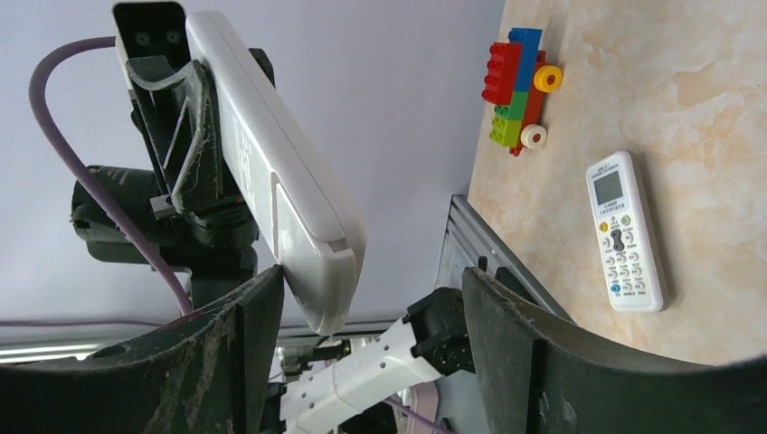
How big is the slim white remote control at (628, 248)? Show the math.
Real span ≈ 12.9 cm
Edge pixels: (610, 156), (641, 311)
Span in the image = √((641 − 610)² + (311 − 156)²) = 158 px
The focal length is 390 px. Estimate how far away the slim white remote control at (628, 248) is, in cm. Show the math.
Depth = focal length × real span ÷ span in the image = 390 × 12.9 ÷ 158 = 31.8 cm
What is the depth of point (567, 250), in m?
0.420
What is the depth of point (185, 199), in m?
0.190
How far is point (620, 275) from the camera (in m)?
0.324
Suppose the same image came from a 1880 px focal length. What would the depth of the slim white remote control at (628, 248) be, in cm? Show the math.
Depth = focal length × real span ÷ span in the image = 1880 × 12.9 ÷ 158 = 153.5 cm
